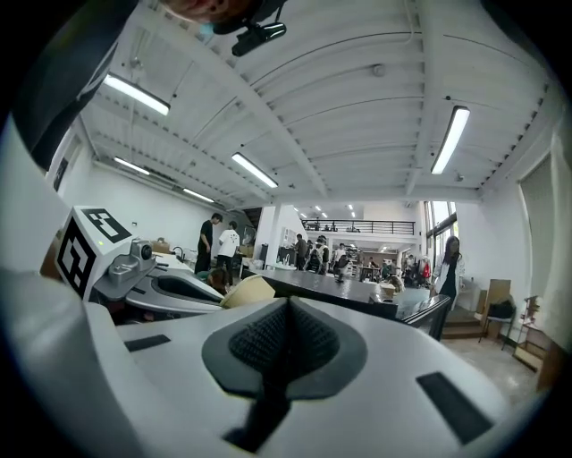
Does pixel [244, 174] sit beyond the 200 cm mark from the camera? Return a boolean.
true

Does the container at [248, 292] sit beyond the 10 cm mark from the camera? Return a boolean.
true

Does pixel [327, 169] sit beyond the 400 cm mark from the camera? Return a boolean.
false

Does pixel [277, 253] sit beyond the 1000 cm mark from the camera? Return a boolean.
false

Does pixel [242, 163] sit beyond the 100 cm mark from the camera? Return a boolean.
true

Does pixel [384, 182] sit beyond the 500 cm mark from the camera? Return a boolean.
false

